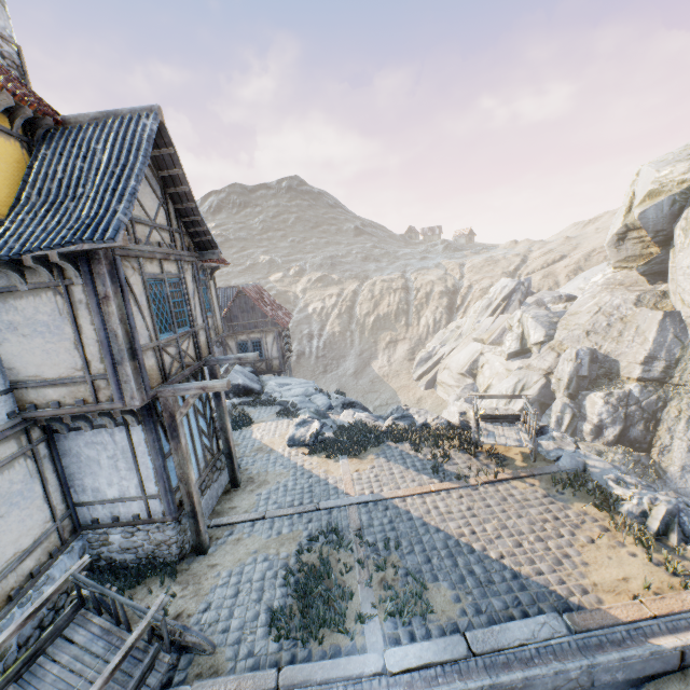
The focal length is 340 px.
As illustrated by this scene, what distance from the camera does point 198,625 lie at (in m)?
6.41

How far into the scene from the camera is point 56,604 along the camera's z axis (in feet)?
22.2

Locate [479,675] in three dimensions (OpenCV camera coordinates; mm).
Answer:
(1997, 4916, 5133)

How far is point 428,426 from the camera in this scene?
1316cm

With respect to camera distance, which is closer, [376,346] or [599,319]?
[599,319]

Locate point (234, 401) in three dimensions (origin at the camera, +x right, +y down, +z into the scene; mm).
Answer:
(-5791, 2966, 18078)

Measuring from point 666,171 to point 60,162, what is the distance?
35.0 m

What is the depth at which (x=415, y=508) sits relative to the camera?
8.85m

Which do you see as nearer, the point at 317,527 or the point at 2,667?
the point at 2,667

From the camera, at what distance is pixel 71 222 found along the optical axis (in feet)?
20.0

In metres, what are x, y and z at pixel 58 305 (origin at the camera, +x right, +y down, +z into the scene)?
(-5.25, -0.72, 6.33)

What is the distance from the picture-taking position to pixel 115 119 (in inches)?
295

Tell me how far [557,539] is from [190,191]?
469 inches

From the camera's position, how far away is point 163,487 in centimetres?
770

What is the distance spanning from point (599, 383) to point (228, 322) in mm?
26859

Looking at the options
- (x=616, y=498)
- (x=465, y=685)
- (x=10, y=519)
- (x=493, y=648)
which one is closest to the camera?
(x=465, y=685)

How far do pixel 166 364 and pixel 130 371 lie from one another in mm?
1275

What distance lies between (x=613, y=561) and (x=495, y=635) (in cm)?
312

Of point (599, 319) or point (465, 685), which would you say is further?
point (599, 319)

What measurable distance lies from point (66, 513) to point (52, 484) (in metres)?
0.77

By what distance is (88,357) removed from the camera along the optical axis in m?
6.52

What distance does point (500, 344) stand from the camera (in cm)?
3575

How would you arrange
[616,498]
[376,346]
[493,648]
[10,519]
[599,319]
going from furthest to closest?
[376,346]
[599,319]
[616,498]
[10,519]
[493,648]
